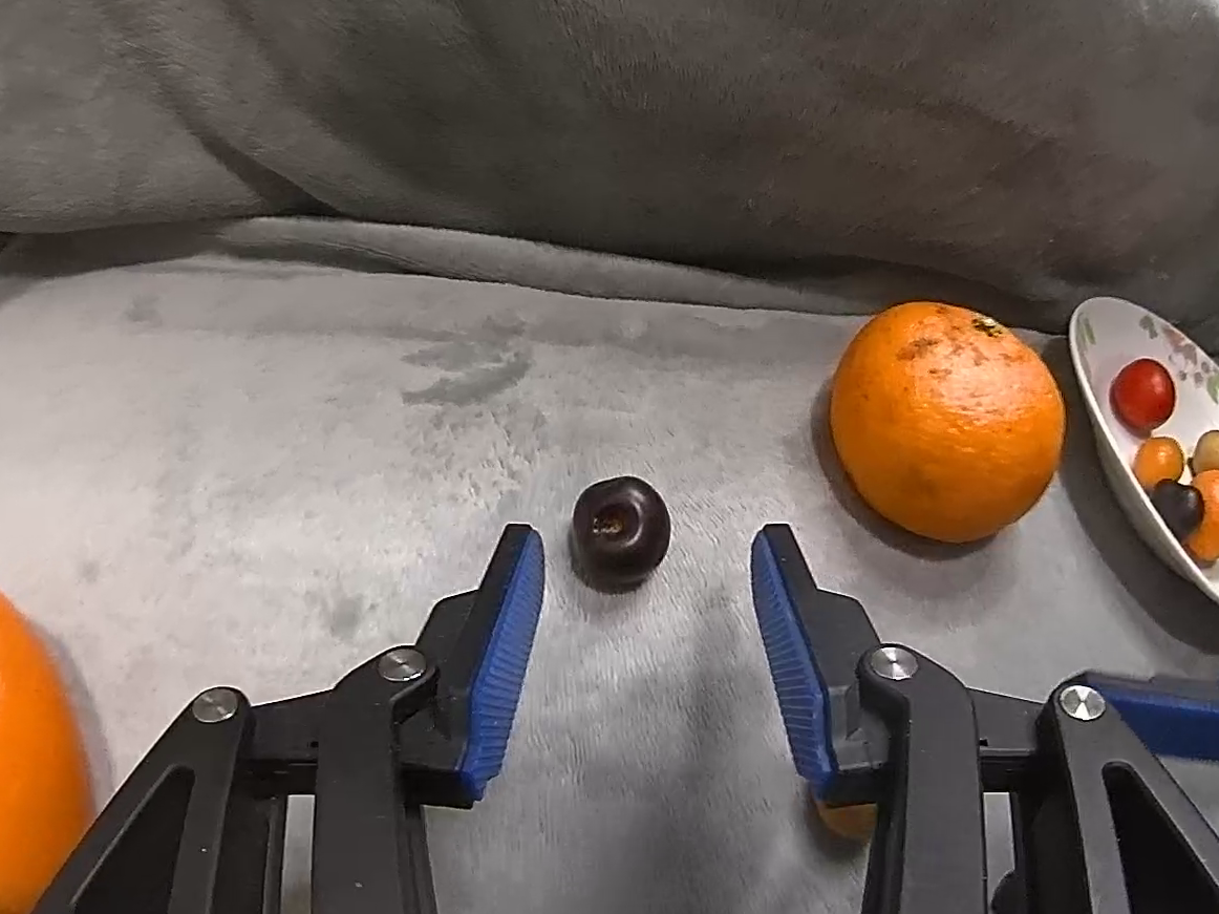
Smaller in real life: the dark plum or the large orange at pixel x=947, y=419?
dark plum
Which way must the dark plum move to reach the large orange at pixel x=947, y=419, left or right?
right
